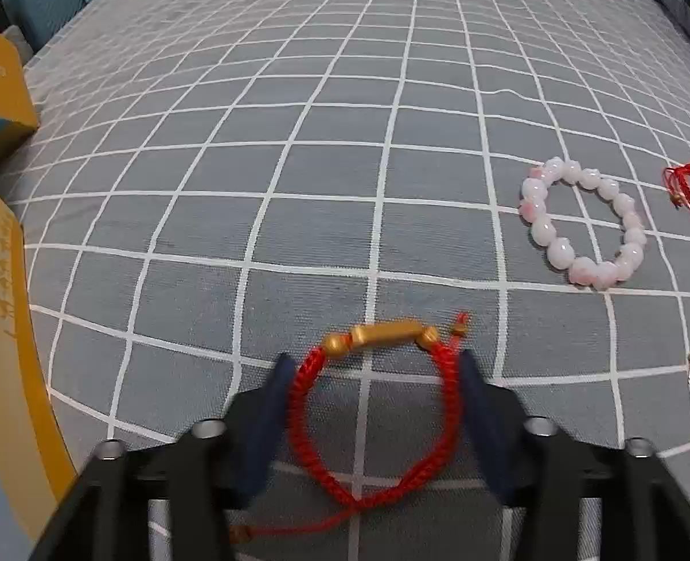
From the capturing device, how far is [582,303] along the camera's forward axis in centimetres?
11.7

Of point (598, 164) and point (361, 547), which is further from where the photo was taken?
point (598, 164)

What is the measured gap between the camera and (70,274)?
14.2 centimetres

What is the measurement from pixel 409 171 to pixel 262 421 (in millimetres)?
123

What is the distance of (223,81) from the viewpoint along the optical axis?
214 mm

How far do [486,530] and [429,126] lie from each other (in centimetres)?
18.5

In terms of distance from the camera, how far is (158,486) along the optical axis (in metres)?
0.064

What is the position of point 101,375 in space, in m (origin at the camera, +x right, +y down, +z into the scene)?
(-0.104, 0.040, 0.119)

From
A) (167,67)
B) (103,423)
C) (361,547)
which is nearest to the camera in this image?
(361,547)

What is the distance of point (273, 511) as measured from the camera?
9.6cm

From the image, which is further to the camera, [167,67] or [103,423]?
[167,67]

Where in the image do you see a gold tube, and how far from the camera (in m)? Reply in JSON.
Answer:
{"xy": [386, 333], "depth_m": 0.117}

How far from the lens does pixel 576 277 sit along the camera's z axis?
0.118 m

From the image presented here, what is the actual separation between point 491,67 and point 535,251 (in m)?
0.170

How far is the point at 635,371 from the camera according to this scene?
0.102m

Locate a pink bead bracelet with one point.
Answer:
(582, 223)

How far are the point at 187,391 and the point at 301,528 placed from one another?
0.062m

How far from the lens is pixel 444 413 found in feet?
0.348

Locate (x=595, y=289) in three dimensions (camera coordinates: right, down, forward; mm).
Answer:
(103, 4, 119)
